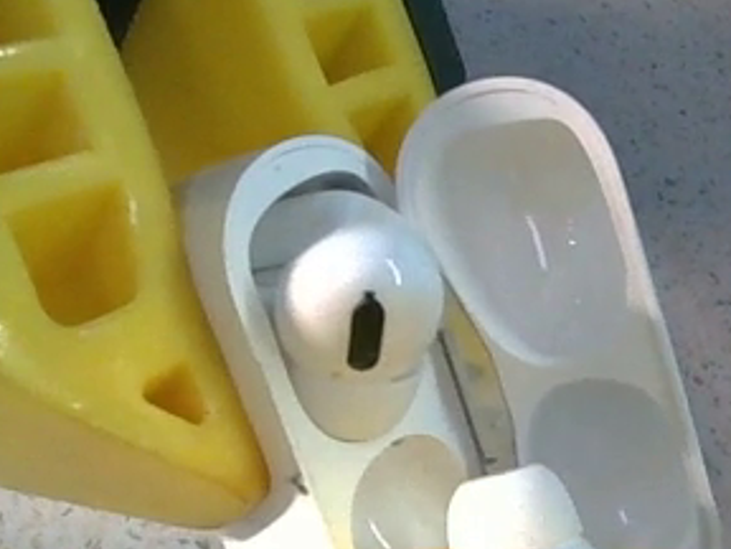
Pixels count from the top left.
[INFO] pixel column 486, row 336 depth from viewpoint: 97 mm
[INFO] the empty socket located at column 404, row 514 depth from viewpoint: 96 mm
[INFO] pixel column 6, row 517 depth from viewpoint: 281 mm
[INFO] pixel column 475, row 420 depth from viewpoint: 103 mm
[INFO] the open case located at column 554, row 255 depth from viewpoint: 96 mm
